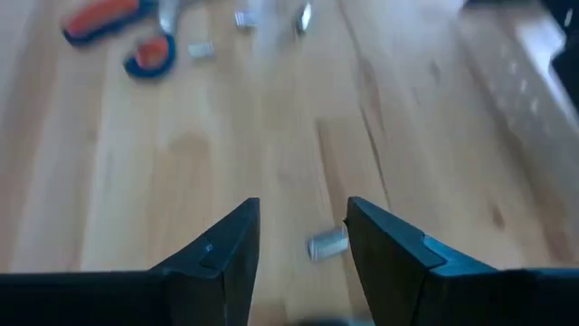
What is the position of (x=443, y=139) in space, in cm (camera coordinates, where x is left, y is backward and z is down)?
(-13.5, -25.7, -1.9)

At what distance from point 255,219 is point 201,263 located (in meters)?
0.028

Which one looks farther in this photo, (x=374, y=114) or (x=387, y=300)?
(x=374, y=114)

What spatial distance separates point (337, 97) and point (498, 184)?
6.00 inches

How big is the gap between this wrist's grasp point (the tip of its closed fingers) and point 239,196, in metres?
0.126

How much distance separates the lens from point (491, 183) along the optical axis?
24.2cm

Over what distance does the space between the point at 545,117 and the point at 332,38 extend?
213 millimetres

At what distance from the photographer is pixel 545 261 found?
0.716 feet

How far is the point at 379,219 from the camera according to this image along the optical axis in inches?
3.36

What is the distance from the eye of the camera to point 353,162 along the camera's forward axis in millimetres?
243

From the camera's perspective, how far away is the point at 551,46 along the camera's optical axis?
1.020ft

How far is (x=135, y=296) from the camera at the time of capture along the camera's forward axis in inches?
1.38

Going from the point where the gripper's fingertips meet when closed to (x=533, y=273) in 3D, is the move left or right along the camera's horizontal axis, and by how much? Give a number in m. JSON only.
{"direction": "right", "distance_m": 0.021}

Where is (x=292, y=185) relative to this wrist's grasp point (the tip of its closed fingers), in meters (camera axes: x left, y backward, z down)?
(0.007, -0.123, 0.000)

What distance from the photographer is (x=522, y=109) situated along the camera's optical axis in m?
0.275

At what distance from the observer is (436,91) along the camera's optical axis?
27.7 centimetres

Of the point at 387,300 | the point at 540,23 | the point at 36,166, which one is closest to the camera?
the point at 387,300

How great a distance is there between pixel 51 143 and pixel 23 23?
0.143 m

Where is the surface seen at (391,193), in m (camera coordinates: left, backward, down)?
(-0.081, -0.234, 0.026)

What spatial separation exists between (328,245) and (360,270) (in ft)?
0.405

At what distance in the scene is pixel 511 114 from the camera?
0.892 feet

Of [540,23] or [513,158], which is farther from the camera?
[540,23]

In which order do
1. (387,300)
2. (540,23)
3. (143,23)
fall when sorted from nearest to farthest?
(387,300) → (143,23) → (540,23)

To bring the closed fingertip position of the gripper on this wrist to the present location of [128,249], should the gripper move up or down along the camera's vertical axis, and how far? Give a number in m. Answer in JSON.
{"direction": "down", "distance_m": 0.043}

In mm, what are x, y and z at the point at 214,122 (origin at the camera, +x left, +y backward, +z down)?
(62, -250, -32)

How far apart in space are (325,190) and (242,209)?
0.477 feet
